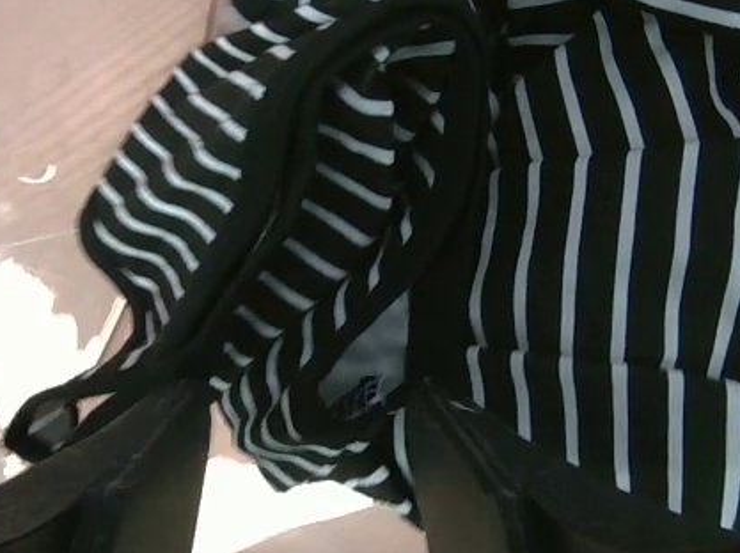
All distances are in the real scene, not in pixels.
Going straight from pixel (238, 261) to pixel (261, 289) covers one centimetre.
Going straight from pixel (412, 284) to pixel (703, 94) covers seven centimetres.
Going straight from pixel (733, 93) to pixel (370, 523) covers nineteen centimetres.
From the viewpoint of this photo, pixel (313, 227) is fourteen centimetres away.
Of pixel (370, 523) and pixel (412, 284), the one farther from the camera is pixel (370, 523).
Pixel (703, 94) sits fourteen centimetres from the camera.
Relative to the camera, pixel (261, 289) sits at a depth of fifteen centimetres.
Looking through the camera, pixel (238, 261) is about fourteen centimetres away.
